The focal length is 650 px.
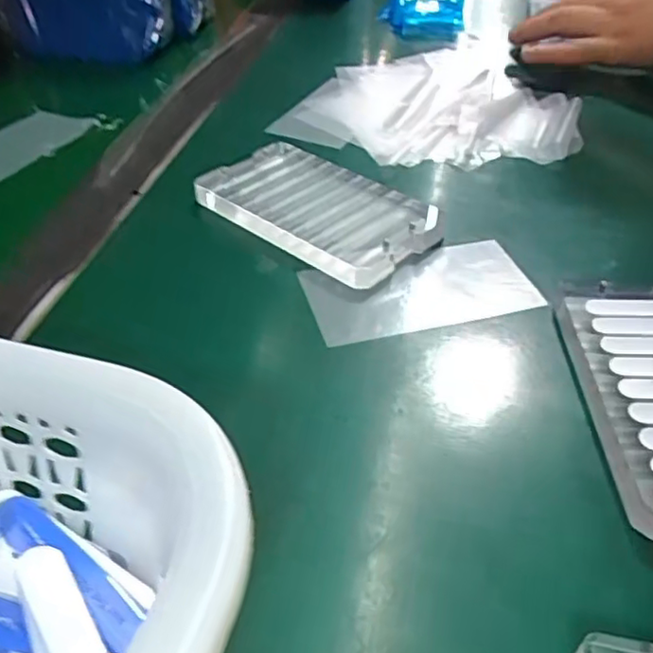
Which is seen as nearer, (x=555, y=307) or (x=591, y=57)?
(x=555, y=307)

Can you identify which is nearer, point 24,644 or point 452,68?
point 24,644

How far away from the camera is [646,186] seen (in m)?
0.479

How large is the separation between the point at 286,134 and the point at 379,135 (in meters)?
0.060

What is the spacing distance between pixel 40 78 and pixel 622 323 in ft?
1.652

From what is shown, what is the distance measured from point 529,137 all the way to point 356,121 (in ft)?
0.370

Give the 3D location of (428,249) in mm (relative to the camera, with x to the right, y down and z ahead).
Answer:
(51, -38, 328)

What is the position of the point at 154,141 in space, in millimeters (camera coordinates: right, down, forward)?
(-107, -116, 417)

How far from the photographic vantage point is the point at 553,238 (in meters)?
0.531

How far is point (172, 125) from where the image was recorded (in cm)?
44.1

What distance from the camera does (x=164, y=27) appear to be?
1.771ft

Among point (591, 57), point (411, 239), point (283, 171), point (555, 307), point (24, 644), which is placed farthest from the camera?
point (591, 57)

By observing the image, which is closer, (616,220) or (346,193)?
(346,193)

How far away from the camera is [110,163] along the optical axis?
0.394 m

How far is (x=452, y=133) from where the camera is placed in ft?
1.369

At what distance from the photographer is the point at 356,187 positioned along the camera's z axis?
1.167ft

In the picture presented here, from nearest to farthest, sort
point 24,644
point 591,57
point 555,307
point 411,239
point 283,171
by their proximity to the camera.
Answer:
1. point 24,644
2. point 555,307
3. point 411,239
4. point 283,171
5. point 591,57

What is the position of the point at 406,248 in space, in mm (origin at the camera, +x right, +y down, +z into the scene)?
(40, -39, 326)

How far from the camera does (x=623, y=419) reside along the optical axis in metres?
0.230

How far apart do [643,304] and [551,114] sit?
0.213 metres

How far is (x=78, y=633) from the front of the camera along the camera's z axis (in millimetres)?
143

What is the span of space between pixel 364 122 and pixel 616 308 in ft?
0.743

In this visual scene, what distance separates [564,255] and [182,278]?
0.356m
